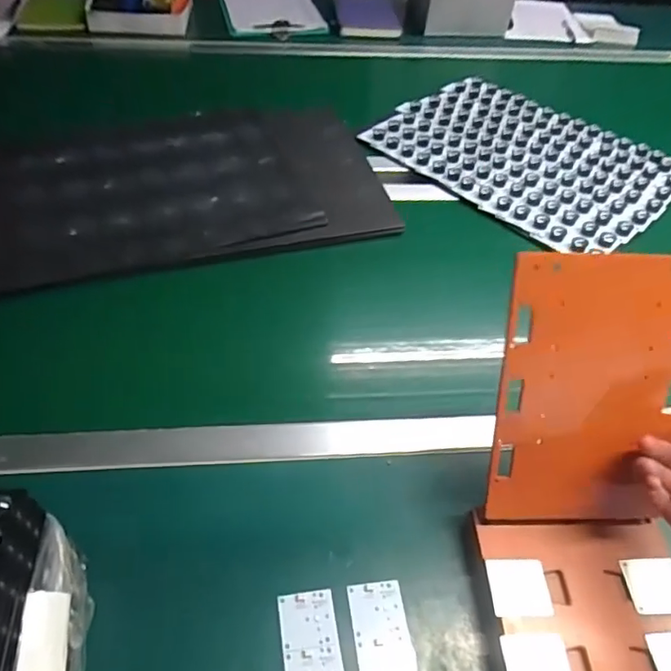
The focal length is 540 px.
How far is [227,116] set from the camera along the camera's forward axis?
3.121ft

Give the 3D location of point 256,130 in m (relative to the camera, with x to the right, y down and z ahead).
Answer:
(-0.133, -0.344, 0.923)

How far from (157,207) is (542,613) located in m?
0.681

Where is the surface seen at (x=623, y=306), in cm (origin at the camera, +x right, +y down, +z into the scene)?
(22.6, -2.2, 43.0)

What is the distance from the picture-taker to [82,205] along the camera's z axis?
0.755m

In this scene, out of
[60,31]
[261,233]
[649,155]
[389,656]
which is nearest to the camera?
[389,656]

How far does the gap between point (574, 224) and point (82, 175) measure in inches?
28.63

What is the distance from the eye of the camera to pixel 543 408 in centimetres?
45.1

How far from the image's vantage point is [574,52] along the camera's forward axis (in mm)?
1281

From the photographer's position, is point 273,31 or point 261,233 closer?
point 261,233

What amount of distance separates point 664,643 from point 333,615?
0.874 ft

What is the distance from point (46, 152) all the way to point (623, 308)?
2.675 feet

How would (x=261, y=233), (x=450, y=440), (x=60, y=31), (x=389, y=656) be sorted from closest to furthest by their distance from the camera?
(x=389, y=656)
(x=450, y=440)
(x=261, y=233)
(x=60, y=31)

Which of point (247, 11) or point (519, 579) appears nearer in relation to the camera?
point (519, 579)

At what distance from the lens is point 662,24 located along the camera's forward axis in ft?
5.606

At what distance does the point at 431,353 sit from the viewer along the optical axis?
2.132 feet

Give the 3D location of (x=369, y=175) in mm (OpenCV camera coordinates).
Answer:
(53, -253, 871)

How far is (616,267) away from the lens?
1.372 feet

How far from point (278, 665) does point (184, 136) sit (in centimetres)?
79.2

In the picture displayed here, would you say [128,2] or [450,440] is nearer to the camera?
[450,440]

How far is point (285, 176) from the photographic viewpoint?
0.840 meters

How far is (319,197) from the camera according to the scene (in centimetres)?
81.9

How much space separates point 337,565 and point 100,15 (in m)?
1.197
